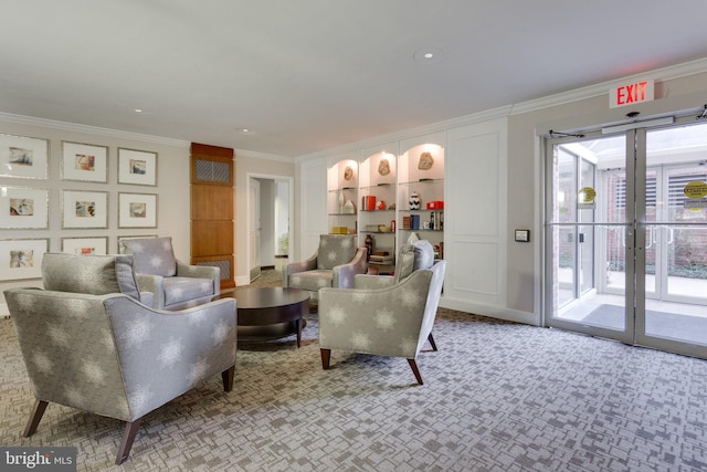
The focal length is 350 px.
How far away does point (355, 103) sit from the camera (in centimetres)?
418

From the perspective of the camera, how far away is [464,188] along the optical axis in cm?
480

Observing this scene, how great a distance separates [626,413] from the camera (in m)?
2.22

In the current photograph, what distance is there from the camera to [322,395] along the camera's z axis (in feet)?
8.09

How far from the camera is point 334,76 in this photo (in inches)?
135

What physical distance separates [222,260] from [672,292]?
6.47 meters

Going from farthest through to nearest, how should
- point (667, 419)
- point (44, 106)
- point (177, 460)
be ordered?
point (44, 106), point (667, 419), point (177, 460)

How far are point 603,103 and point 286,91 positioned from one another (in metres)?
3.35

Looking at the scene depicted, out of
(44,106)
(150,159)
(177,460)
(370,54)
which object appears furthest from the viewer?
(150,159)

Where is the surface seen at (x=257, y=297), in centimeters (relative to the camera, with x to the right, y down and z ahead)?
(-100, 65, 364)

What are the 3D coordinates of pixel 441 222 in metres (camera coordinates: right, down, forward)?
(1.32, -0.20, 5.23)

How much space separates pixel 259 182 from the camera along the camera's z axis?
835 cm

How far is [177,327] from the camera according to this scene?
6.39ft

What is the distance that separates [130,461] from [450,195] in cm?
440

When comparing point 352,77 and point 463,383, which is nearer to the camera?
point 463,383

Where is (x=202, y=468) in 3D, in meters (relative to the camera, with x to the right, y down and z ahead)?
(-0.75, 1.15, 1.72)

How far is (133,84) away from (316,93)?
1883 mm

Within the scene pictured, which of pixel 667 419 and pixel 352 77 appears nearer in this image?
pixel 667 419

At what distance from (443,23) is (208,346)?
9.01ft

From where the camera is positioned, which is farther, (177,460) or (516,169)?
(516,169)

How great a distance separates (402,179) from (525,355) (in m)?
3.22

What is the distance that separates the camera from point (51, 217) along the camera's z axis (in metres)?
4.93

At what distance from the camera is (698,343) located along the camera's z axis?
10.4ft
